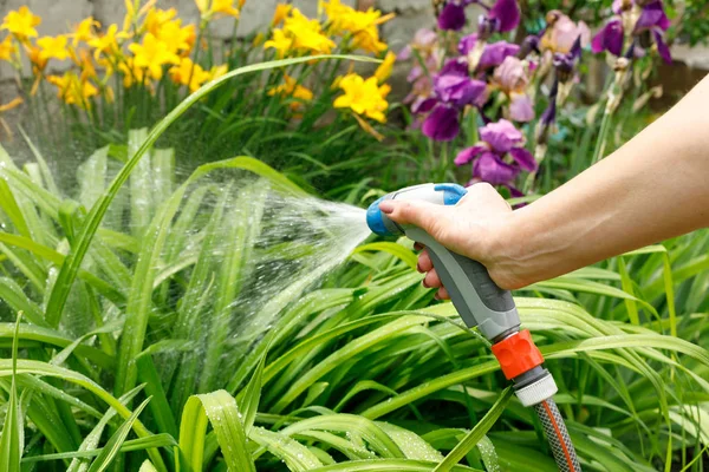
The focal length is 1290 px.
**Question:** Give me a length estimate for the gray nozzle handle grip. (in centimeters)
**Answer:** It's 11.5cm long.

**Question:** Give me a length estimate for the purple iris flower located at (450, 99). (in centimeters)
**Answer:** It's 11.2cm long.

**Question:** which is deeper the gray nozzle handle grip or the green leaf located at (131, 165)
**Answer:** The green leaf is the farther one.

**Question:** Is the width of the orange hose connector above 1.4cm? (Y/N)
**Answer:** Y

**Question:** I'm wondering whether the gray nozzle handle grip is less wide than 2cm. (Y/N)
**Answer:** N

